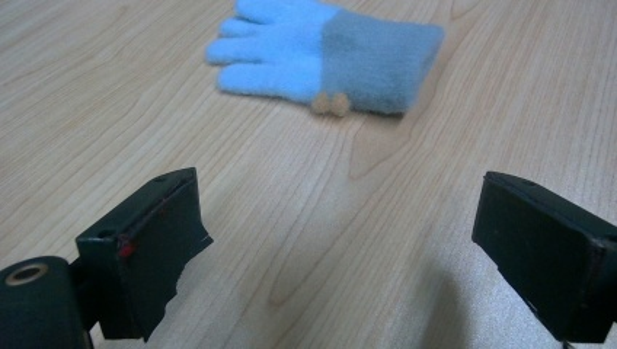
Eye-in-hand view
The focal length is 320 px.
deeper of point (88, 63) and point (514, 103) ... point (88, 63)
the glove at pixel (320, 54) z-depth ... 16 centimetres
camera range to point (194, 119) ... 16 centimetres
point-to-point distance point (60, 229)–the glove at pixel (320, 54) ... 14 centimetres
